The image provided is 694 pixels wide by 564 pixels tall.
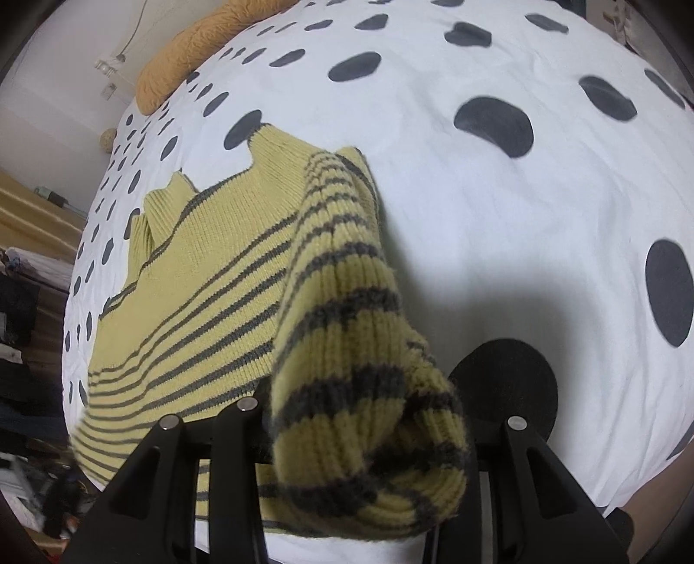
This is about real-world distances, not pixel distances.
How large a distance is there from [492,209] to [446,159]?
48 millimetres

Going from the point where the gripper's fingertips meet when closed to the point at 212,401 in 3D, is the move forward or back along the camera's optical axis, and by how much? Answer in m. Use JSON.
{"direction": "forward", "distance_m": 0.025}

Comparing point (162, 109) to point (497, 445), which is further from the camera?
point (162, 109)

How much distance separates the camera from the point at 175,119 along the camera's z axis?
45.4 cm

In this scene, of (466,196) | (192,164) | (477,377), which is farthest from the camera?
(192,164)

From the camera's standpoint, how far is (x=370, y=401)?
6.6cm

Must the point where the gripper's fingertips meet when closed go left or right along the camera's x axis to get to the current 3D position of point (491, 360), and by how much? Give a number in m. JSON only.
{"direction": "right", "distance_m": 0.069}

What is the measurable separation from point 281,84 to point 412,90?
198mm

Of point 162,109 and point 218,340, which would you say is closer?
point 218,340

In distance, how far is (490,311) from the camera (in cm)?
11.9

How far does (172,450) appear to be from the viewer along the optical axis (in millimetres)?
54

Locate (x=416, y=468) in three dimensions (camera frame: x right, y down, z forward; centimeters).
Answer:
(2.0, 5.2, 6.1)

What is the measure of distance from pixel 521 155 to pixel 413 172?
0.258ft

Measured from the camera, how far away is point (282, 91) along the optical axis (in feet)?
0.872

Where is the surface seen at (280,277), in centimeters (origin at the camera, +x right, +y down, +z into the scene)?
(-3.9, -0.5, 16.0)

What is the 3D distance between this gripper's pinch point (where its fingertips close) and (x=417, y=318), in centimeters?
4.1

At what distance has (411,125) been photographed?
173 millimetres

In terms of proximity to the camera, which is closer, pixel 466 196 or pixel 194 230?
pixel 466 196

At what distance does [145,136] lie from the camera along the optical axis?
1.859 feet

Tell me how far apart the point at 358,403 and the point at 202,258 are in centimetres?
19.2

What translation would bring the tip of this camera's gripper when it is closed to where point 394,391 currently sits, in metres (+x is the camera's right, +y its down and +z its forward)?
(0.013, -0.007, -0.060)

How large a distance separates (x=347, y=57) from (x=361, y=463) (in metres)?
0.380

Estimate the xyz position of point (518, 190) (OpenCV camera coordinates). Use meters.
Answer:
(0.104, -0.057, 0.128)

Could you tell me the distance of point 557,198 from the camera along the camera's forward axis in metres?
0.116

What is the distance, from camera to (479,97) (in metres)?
0.157

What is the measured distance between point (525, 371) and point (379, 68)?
0.297 metres

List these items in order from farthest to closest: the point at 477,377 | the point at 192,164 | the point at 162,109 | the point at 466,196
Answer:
the point at 162,109 → the point at 192,164 → the point at 466,196 → the point at 477,377
